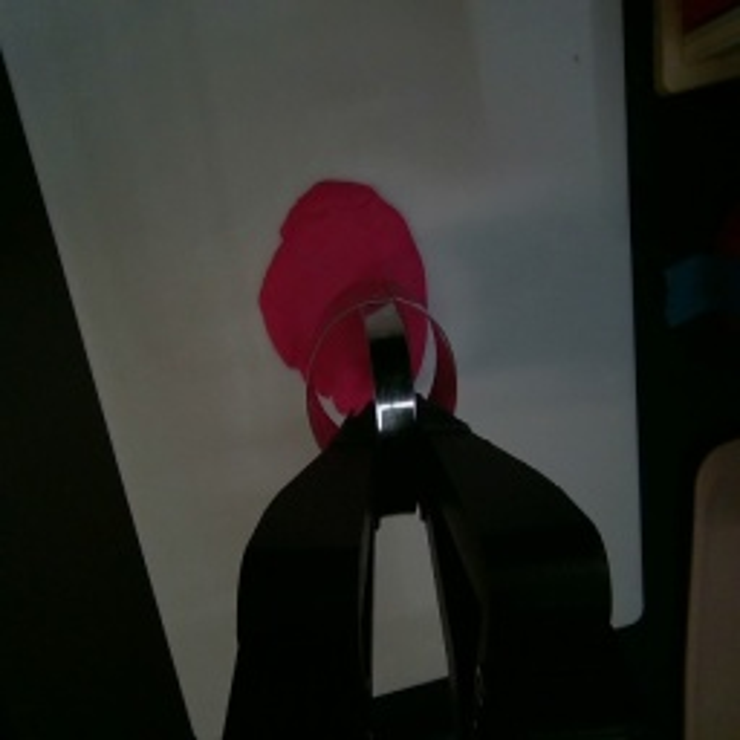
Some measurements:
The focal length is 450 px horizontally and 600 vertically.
Measured in 3D, the distance from pixel <547, 492> to pixel <195, 67> is 19.3 centimetres.
Looking through the camera, pixel <547, 492> is about 8.4 centimetres away.
Pixel <195, 67> appears at a camera distance of 19.4 centimetres.
